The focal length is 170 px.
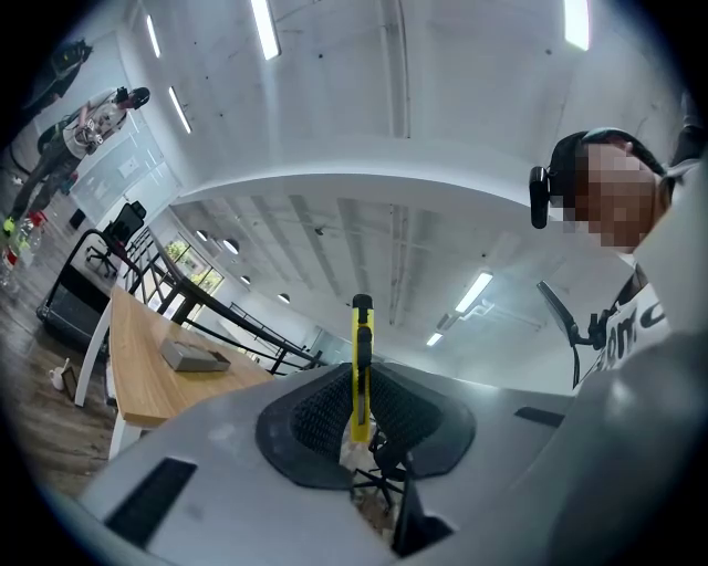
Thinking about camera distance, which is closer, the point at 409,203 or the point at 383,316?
the point at 409,203

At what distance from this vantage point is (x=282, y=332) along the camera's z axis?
714.4 cm

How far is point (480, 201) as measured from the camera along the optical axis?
0.829 m

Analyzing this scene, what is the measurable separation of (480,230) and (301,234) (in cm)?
450.4

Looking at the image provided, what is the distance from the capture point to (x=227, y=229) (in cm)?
603.9

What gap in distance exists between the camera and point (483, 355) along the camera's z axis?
459.3 centimetres

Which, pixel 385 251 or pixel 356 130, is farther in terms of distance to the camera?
pixel 385 251

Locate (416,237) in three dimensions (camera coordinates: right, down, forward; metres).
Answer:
(1.088, -0.835, 2.932)

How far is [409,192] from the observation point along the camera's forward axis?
3.354 ft

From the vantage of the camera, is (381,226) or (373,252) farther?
(373,252)

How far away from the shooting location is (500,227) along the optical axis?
87.3 cm

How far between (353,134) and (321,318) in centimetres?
674.7

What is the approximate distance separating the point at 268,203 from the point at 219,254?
412.3 centimetres

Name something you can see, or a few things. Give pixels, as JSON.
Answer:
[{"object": "yellow utility knife", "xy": [362, 344]}]

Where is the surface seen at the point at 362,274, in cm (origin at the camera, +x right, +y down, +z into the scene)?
(14.6, -22.7, 496.7)

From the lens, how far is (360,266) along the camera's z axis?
15.442ft

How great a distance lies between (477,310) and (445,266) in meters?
1.044

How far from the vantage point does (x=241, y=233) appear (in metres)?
5.833
